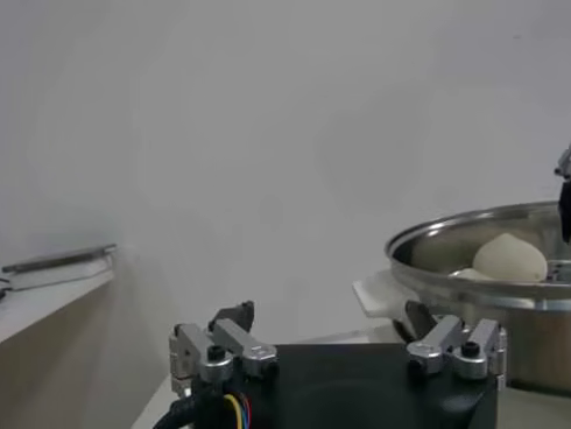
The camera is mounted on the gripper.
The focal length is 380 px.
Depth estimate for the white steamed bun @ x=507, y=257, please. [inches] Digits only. 16.4
